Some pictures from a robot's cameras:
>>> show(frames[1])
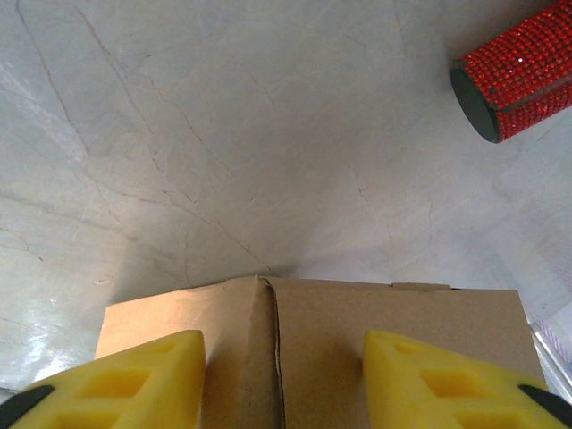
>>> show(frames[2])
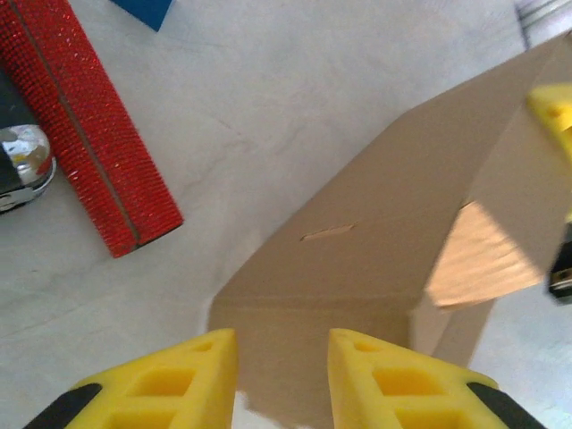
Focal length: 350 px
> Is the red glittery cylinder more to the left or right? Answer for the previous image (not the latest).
right
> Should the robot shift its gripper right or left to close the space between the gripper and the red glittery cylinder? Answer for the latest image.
left
